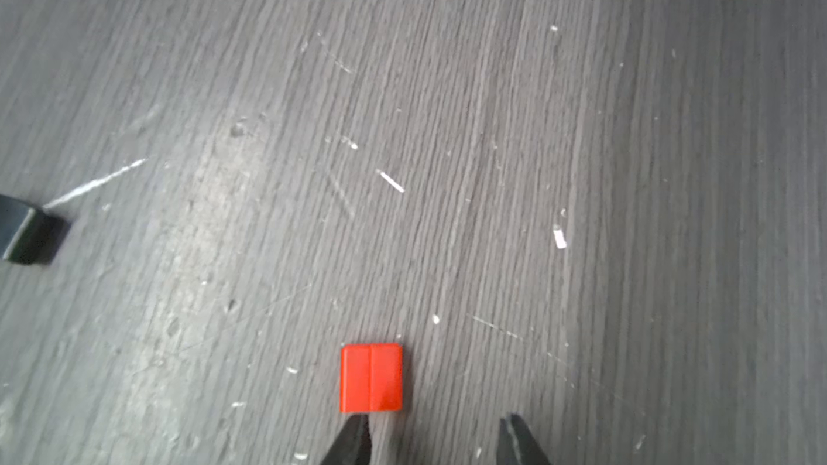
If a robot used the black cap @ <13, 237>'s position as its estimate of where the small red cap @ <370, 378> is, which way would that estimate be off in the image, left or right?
left
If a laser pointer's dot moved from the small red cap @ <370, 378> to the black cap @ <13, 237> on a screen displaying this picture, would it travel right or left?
left
